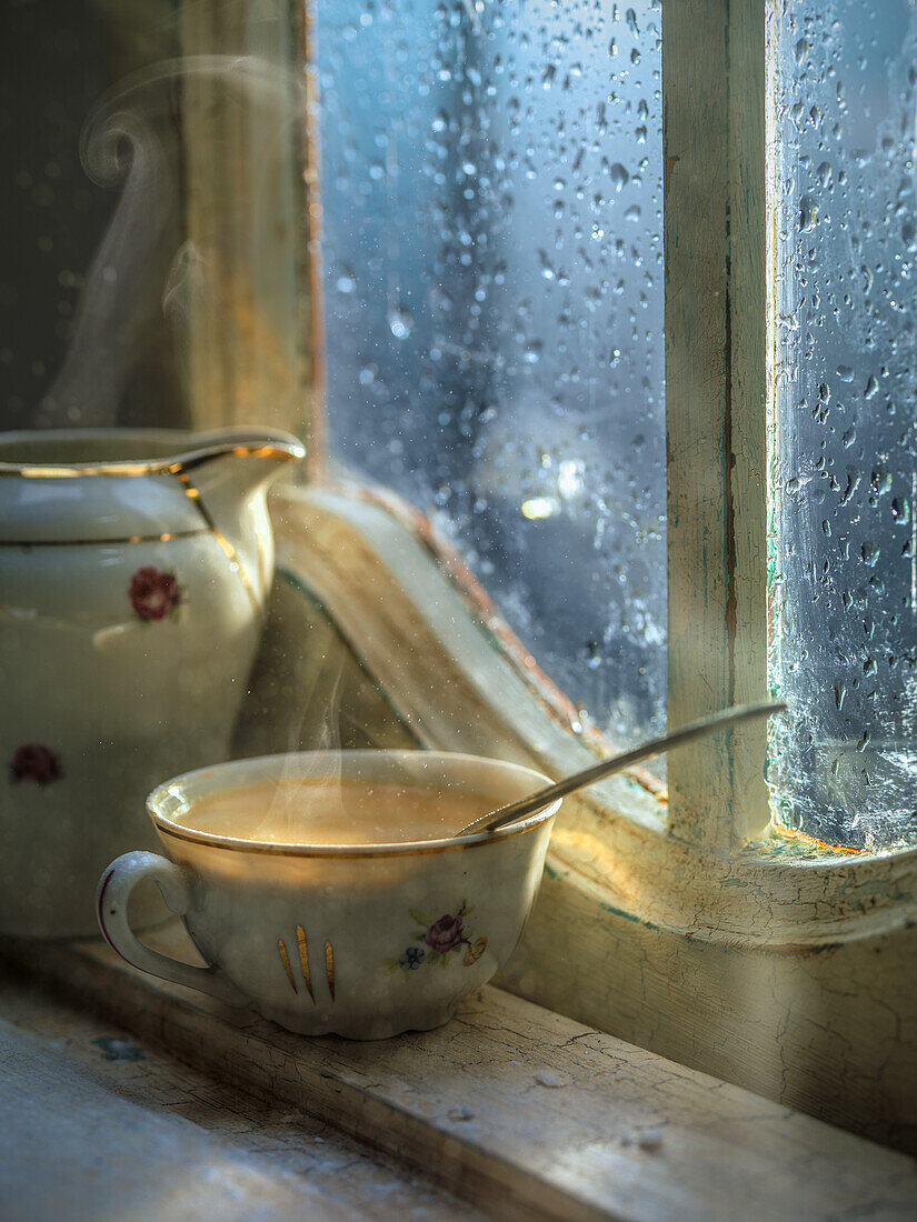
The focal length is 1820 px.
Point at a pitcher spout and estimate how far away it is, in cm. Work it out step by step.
Location: (239, 496)
Opposite edges: (231, 429), (258, 612)
Span in the image = √((258 - 231)² + (612 - 429)²) = 185 px
Actual span ≈ 5.3 cm
Distance from the camera = focal length × actual span / span in the image = 1820 × 5.3 / 185 = 52.1 cm
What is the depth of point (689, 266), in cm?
45.0
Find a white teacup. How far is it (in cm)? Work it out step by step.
Location: (339, 897)
Opposite edges: (100, 912), (537, 887)
Span in the image = √((537 - 100)² + (912 - 887)²) = 438 px
Actual span ≈ 10.6 cm
Distance from the camera = focal length × actual span / span in the image = 1820 × 10.6 / 438 = 44.0 cm
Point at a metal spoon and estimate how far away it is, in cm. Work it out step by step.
Location: (616, 767)
Opposite edges: (452, 838), (780, 703)
Span in the image = √((780 - 452)² + (838 - 703)²) = 355 px
Actual span ≈ 8.1 cm
Distance from the camera = focal length × actual span / span in the image = 1820 × 8.1 / 355 = 41.5 cm
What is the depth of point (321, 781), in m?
0.50
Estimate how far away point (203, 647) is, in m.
0.52
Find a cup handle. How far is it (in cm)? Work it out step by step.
Location: (178, 903)
Opposite edges: (111, 863), (231, 1004)
Span in the image = √((231 - 111)² + (1004 - 863)²) = 185 px
Actual span ≈ 4.6 cm
Distance from the camera = focal length × actual span / span in the image = 1820 × 4.6 / 185 = 45.3 cm
